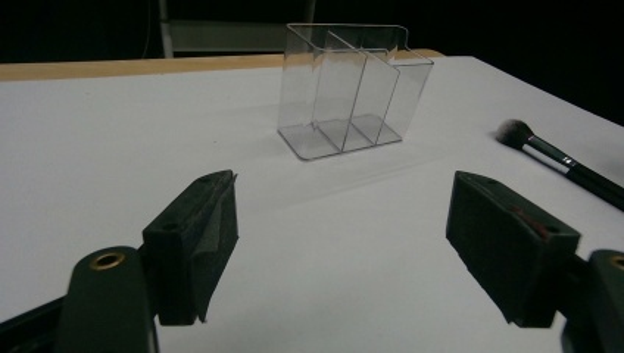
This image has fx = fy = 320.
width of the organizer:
0.13 m
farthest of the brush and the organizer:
the brush
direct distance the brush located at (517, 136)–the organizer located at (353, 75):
0.23 m
